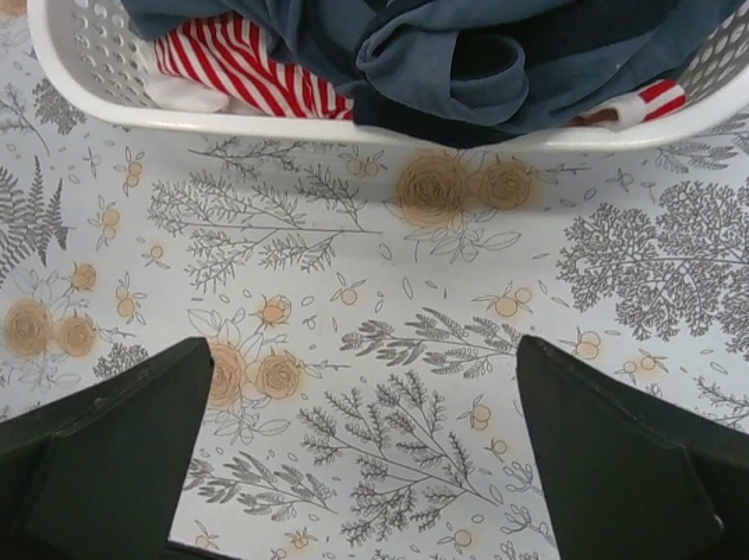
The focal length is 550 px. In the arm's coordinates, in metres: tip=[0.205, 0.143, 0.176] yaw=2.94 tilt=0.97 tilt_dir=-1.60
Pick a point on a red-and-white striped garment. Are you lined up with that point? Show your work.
Red-and-white striped garment: pixel (219, 52)
Going straight down, the gripper lands at: (439, 336)
Error right in the image ≈ -0.111 m
Error up in the image ≈ 0.155 m
Image right, in the arm's axes = (cos(yaw), sin(yaw)) = (cos(2.94), sin(2.94)) = (-0.980, 0.200)
Image up, in the arm's axes = (-sin(yaw), cos(yaw)) = (-0.200, -0.980)
Move = error right * image right + error up * image up = -0.111 * (-0.980, 0.200) + 0.155 * (-0.200, -0.980) = (0.078, -0.174) m
Target = tip + move = (0.205, 0.143) + (0.078, -0.174) = (0.283, -0.031) m
Distance to move = sqrt(0.078^2 + (-0.174)^2) = 0.191 m
Lined up (within 0.02 m)? 0.191 >= 0.02, so no
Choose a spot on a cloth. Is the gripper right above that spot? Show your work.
Cloth: pixel (663, 99)
Going straight down, the gripper lands at: (439, 336)
Error right in the image ≈ 0.097 m
Error up in the image ≈ 0.091 m
Image right, in the arm's axes = (cos(yaw), sin(yaw)) = (cos(2.94), sin(2.94)) = (-0.980, 0.200)
Image up, in the arm's axes = (-sin(yaw), cos(yaw)) = (-0.200, -0.980)
Move = error right * image right + error up * image up = 0.097 * (-0.980, 0.200) + 0.091 * (-0.200, -0.980) = (-0.113, -0.070) m
Target = tip + move = (0.205, 0.143) + (-0.113, -0.070) = (0.092, 0.073) m
Distance to move = sqrt((-0.113)^2 + (-0.070)^2) = 0.133 m
Lined up (within 0.02 m)? 0.133 >= 0.02, so no
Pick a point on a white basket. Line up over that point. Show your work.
White basket: pixel (85, 45)
Going straight down, the gripper lands at: (439, 336)
Error right in the image ≈ -0.181 m
Error up in the image ≈ 0.159 m
Image right, in the arm's axes = (cos(yaw), sin(yaw)) = (cos(2.94), sin(2.94)) = (-0.980, 0.200)
Image up, in the arm's axes = (-sin(yaw), cos(yaw)) = (-0.200, -0.980)
Move = error right * image right + error up * image up = -0.181 * (-0.980, 0.200) + 0.159 * (-0.200, -0.980) = (0.146, -0.192) m
Target = tip + move = (0.205, 0.143) + (0.146, -0.192) = (0.351, -0.049) m
Distance to move = sqrt(0.146^2 + (-0.192)^2) = 0.241 m
Lined up already (within 0.02 m)? 0.241 >= 0.02, so no
